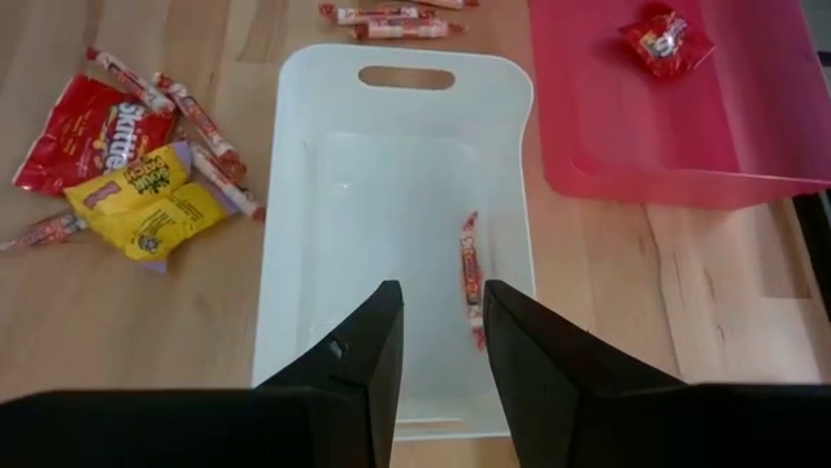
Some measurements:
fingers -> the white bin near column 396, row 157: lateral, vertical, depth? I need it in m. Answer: Left: 0.023 metres, up: 0.001 metres and forward: 0.199 metres.
